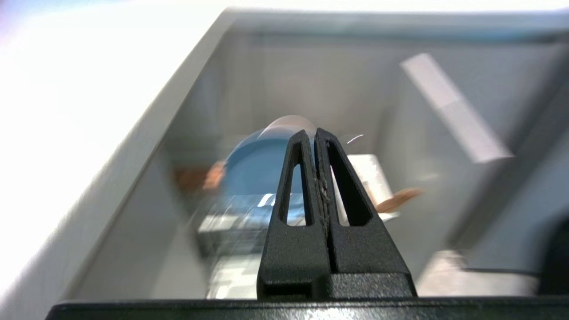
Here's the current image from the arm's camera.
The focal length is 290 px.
the surface at (x=483, y=144) minus the surface at (x=143, y=48) depth = 0.06m.
dist the surface at (x=143, y=48) to the surface at (x=522, y=232) = 0.83m.
Euclidean distance the surface at (x=458, y=86) to the surface at (x=537, y=42) = 0.14m.
the blurred blue plate located at (x=253, y=173) depth from viewpoint = 0.55m.
